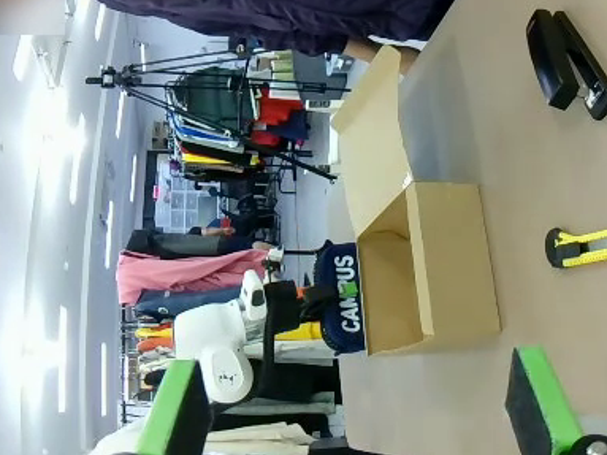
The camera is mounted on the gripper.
depth from camera for the point at (306, 347)
(in feet)
=> 7.2
What's the z-distance of the stapler seen at (569, 62) from the camera in feet?
=> 1.4
The point at (217, 363) further away than the point at (99, 151)?
=> no
Next: the point at (206, 249) or the point at (27, 206), which is closer to the camera?
=> point at (206, 249)
What distance is the point at (170, 276) from the camera at in feet?
=> 7.8
does the camera sit more than 0.95 feet from the point at (427, 278)
=> yes
how far is the point at (170, 276) from the stapler seen at (569, 62) in real life
(in feet)
=> 7.0
What is the true 3D distance from the point at (99, 151) to the point at (306, 347) in feet?
=> 16.0
